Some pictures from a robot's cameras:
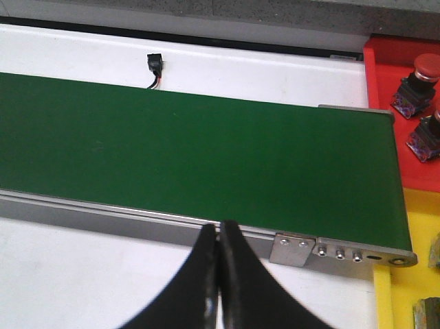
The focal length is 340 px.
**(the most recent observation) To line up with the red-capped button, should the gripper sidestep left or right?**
right

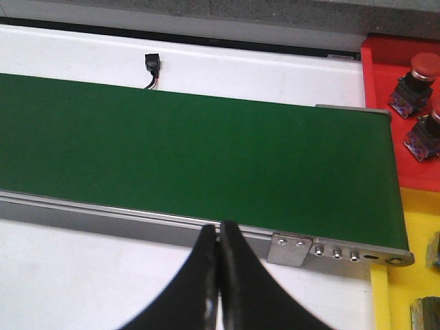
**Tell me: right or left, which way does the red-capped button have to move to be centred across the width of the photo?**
left

